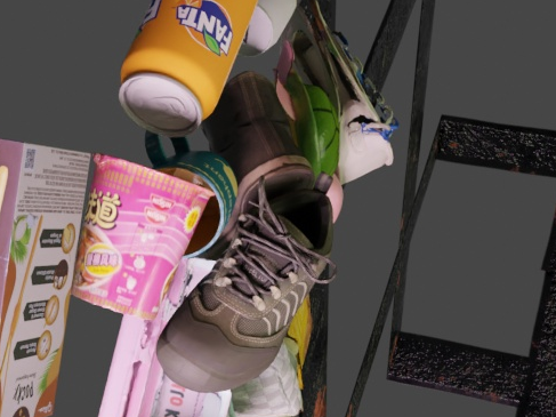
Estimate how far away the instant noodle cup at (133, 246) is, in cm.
80.2
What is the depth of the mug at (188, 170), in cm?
91.3
